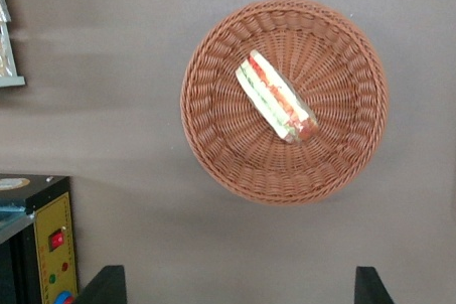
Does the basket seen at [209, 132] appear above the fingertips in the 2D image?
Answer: Yes.
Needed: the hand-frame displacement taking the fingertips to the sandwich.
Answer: Right 0.7 inches; up 2.3 inches; forward 14.1 inches.
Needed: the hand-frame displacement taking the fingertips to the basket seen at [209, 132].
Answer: Left 3.2 inches; up 0.1 inches; forward 17.2 inches.
